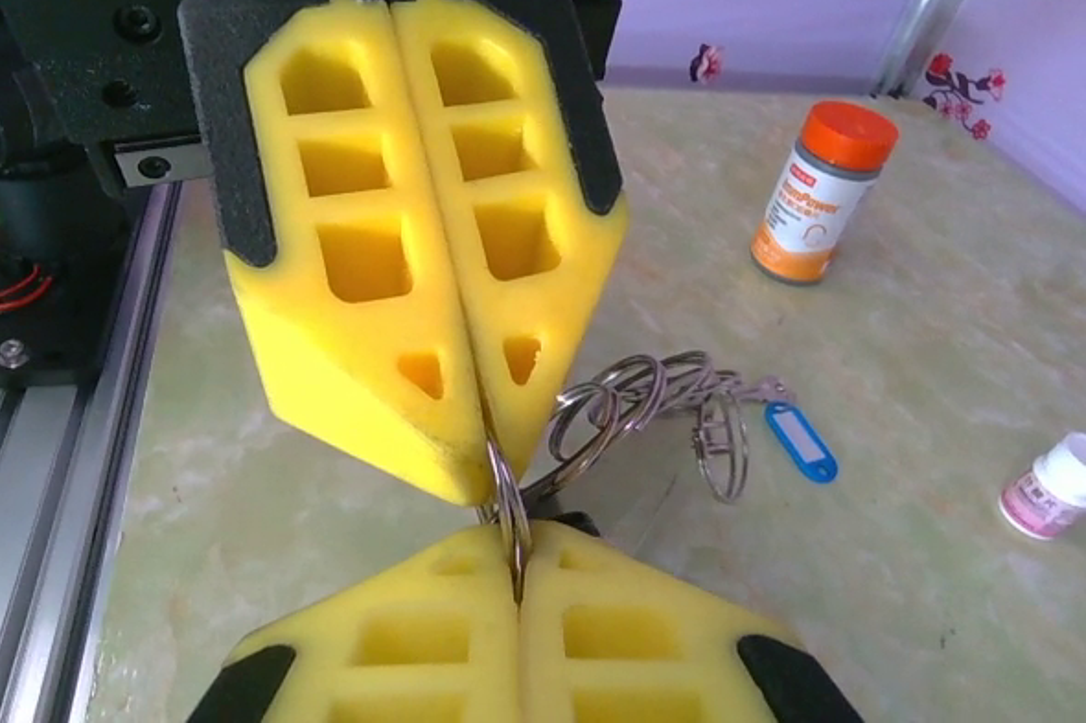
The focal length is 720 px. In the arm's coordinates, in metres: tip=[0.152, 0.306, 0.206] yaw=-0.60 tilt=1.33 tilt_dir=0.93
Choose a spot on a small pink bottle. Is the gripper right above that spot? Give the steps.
Small pink bottle: at (1042, 501)
Going straight down, the gripper lands at: (515, 563)
Error right in the picture ≈ 0.278 m
Error up in the picture ≈ 0.146 m
Picture right, in the arm's axes = (cos(yaw), sin(yaw)) = (cos(-0.60), sin(-0.60)) = (0.825, -0.565)
Picture up, in the arm's axes = (-sin(yaw), cos(yaw)) = (0.565, 0.825)
Move = error right * picture right + error up * picture up = 0.278 * (0.825, -0.565) + 0.146 * (0.565, 0.825) = (0.312, -0.037) m
Goal = tip + move = (0.152, 0.306) + (0.312, -0.037) = (0.464, 0.269) m
Length of the move = sqrt(0.312^2 + (-0.037)^2) = 0.314 m
Lined up (within 0.02 m)? 0.314 >= 0.02, so no
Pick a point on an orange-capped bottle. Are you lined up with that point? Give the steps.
Orange-capped bottle: at (847, 142)
Going straight down, the gripper lands at: (515, 563)
Error right in the picture ≈ 0.207 m
Error up in the picture ≈ 0.315 m
Picture right, in the arm's axes = (cos(yaw), sin(yaw)) = (cos(-0.60), sin(-0.60)) = (0.825, -0.565)
Picture up, in the arm's axes = (-sin(yaw), cos(yaw)) = (0.565, 0.825)
Move = error right * picture right + error up * picture up = 0.207 * (0.825, -0.565) + 0.315 * (0.565, 0.825) = (0.349, 0.143) m
Goal = tip + move = (0.152, 0.306) + (0.349, 0.143) = (0.501, 0.449) m
Length of the move = sqrt(0.349^2 + 0.143^2) = 0.377 m
Lined up (within 0.02 m)? 0.377 >= 0.02, so no
